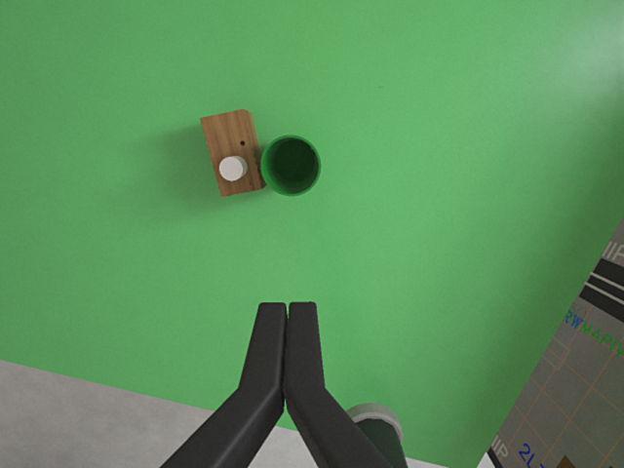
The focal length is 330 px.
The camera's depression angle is 74°.
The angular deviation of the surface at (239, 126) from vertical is 90°.
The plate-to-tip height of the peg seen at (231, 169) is 2.3 centimetres.
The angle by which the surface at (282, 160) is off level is 0°.
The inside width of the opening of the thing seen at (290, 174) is 5.0 centimetres.
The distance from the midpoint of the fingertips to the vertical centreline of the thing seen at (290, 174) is 3.2 centimetres.
